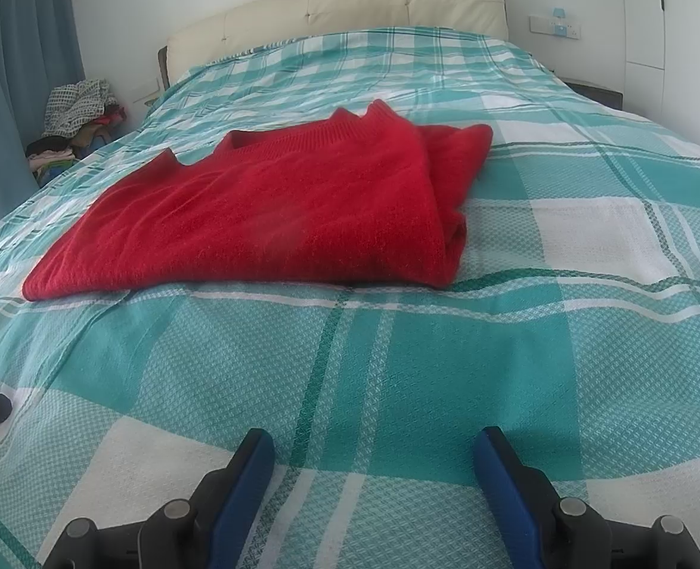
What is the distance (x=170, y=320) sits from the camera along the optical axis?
16.5 cm

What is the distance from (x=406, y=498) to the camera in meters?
0.085

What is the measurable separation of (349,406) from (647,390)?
0.104 metres

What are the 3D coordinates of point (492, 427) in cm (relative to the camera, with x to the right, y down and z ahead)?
(4.1, 4.1, 9.5)

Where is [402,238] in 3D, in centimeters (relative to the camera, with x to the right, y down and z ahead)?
(2.4, -2.1, 16.5)

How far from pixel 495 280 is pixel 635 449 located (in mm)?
96

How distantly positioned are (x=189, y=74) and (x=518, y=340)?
1873 mm

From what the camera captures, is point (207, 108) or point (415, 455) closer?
point (415, 455)

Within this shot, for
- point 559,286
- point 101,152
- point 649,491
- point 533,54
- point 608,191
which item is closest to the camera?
point 649,491

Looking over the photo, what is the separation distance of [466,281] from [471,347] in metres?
0.042

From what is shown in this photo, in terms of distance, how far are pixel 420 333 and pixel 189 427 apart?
92 mm

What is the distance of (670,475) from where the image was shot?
64mm

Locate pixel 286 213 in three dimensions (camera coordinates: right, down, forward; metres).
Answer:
(-0.035, -0.039, 0.198)

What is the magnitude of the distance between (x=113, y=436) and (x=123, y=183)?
32.3 centimetres

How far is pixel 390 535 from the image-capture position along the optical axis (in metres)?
0.076

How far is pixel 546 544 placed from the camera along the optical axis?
53mm

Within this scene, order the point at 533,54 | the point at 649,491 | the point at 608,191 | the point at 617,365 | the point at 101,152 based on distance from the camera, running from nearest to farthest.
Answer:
the point at 649,491
the point at 617,365
the point at 608,191
the point at 101,152
the point at 533,54

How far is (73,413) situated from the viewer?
124 mm

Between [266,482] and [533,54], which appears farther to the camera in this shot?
[533,54]

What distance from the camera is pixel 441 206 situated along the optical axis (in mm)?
183

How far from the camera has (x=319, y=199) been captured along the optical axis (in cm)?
20.7

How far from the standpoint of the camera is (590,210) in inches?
7.16

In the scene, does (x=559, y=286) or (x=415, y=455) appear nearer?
(x=415, y=455)
